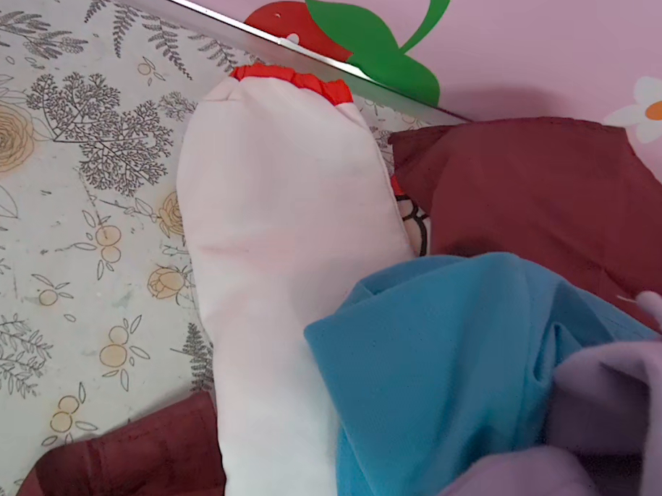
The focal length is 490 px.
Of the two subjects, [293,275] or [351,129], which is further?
[351,129]

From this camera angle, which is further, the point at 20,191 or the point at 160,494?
the point at 20,191

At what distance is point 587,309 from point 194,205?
19.0cm

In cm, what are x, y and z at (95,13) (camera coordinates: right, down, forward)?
(-14.6, -13.4, 30.2)

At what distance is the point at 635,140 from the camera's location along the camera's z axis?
0.376 m

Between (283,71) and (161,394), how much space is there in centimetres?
19.2

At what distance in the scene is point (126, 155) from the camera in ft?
0.917

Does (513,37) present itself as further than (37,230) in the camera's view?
Yes

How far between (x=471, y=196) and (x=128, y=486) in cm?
21.0

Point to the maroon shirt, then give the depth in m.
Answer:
(563,193), 0.252 m

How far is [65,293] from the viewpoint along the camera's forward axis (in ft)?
0.806

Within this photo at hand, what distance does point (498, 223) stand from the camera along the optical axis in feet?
0.770

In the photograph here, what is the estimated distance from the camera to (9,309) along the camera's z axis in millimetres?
236

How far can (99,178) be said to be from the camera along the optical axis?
271mm

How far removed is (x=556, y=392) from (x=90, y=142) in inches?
10.31

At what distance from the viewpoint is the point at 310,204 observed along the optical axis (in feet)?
0.872

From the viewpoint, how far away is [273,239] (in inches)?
9.69

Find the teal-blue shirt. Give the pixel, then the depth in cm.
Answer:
(436, 365), 17.8 cm

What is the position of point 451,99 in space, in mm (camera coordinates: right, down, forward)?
(88, -102, 372)
